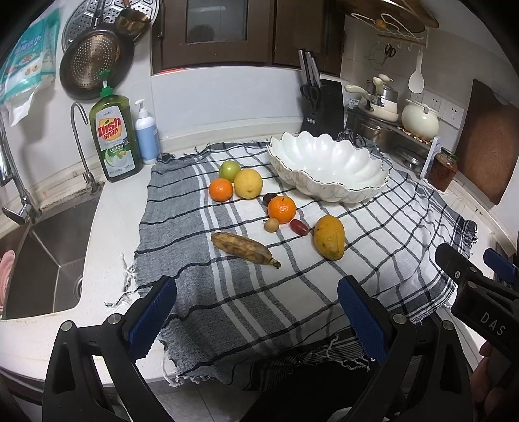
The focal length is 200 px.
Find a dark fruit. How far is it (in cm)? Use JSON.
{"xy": [298, 226], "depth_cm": 31.2}
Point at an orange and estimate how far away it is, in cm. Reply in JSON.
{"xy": [282, 207], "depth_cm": 31.6}
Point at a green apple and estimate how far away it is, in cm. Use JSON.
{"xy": [229, 169], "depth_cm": 39.2}
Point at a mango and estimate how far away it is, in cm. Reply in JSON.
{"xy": [328, 230], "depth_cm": 27.9}
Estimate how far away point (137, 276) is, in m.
0.24
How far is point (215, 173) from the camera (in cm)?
45.2
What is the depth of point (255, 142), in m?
0.59
